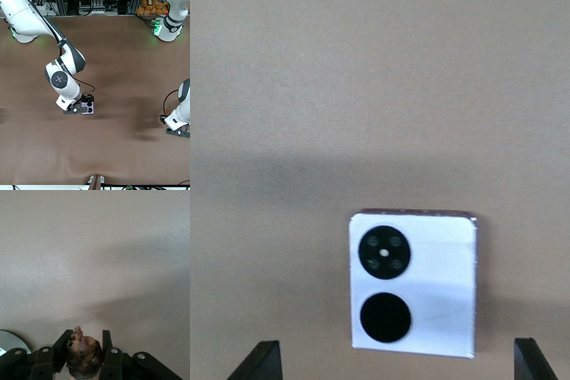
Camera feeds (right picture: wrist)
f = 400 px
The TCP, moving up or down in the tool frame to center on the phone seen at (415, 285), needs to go 5 mm up.
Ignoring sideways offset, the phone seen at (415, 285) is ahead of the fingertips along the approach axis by 64 mm.
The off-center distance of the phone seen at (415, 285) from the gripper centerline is 6 mm right.
